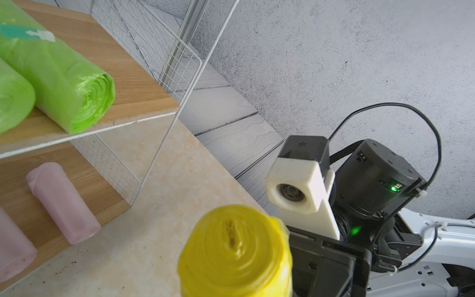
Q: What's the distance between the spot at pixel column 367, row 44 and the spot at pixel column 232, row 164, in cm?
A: 51.0 centimeters
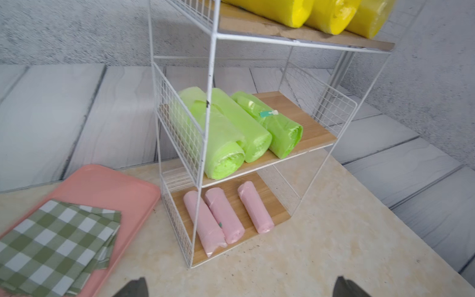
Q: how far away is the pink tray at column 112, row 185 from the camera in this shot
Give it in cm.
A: 49.8 centimeters
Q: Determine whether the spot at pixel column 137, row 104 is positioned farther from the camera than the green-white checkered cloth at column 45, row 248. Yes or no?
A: yes
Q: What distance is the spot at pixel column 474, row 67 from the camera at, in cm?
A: 53.9 centimeters
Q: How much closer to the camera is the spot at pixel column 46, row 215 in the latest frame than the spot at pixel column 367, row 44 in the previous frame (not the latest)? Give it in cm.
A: 15.2 centimeters
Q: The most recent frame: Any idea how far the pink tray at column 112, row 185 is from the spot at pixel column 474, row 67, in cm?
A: 94.0 centimeters
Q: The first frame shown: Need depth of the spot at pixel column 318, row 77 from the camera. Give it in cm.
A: 60.8 centimeters
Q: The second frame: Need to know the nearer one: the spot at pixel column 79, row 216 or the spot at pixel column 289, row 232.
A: the spot at pixel column 79, row 216
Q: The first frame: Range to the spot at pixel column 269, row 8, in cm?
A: 62.2 centimeters
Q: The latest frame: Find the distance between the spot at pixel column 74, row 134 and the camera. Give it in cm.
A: 46.6 centimeters
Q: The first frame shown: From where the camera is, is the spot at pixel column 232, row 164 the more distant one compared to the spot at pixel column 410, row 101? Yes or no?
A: yes
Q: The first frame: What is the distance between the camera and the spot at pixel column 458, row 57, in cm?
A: 49.3 centimeters
